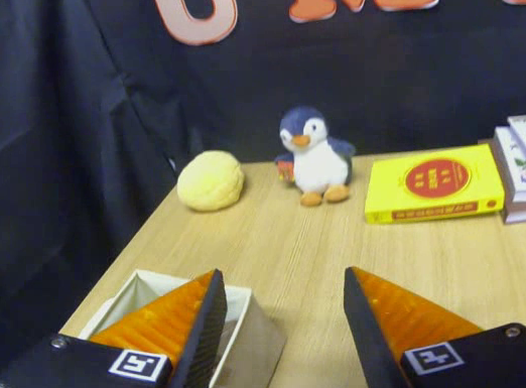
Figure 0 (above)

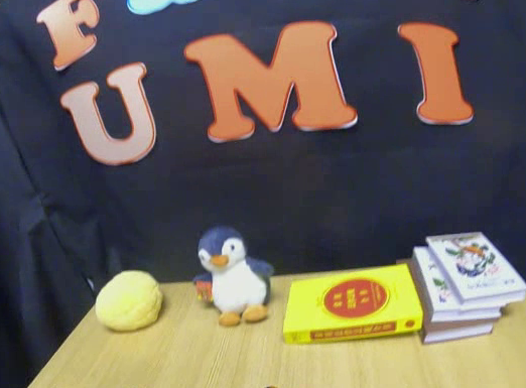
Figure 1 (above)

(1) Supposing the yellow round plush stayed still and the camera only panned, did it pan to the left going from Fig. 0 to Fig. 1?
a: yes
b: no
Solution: b
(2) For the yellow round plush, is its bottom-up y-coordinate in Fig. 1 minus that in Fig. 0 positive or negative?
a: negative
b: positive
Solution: a
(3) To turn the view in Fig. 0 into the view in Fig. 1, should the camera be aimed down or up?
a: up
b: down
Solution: a
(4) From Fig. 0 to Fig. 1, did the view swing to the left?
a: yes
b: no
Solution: b
